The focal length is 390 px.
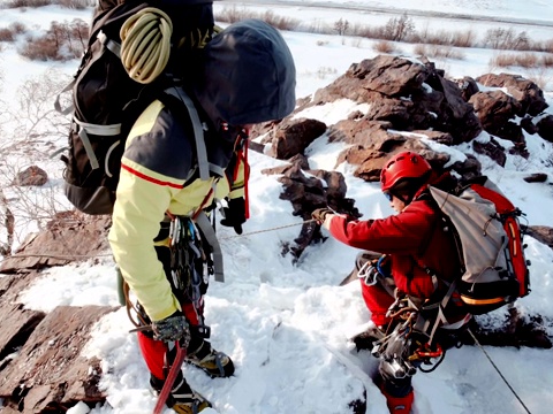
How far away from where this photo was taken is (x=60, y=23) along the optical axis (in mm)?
23682

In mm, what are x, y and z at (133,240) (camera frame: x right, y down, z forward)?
(-557, 132, 1486)

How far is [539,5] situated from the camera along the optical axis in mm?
33115

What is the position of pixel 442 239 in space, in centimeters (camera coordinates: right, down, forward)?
(98, 19, 236)

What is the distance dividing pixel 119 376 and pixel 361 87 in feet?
26.1

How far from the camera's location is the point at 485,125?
10.2 m

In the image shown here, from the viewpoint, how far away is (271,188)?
5421mm

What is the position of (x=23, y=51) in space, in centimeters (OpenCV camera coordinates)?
(-1387, -856, 2069)

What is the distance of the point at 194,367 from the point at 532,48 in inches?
1128

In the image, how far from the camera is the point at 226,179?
198cm

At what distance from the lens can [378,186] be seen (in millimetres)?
6262

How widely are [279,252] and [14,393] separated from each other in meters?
3.04

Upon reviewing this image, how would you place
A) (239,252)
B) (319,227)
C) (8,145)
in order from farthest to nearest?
(8,145)
(319,227)
(239,252)

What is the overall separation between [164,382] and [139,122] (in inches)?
63.8

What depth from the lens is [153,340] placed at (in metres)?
2.18

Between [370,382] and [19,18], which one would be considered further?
[19,18]

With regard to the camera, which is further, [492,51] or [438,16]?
[438,16]

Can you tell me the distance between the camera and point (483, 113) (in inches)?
403

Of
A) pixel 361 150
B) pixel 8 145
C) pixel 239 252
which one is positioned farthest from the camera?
pixel 8 145

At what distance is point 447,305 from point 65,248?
3.74m

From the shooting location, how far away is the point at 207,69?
1394mm

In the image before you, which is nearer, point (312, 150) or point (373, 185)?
point (373, 185)

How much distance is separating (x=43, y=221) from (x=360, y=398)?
306 inches
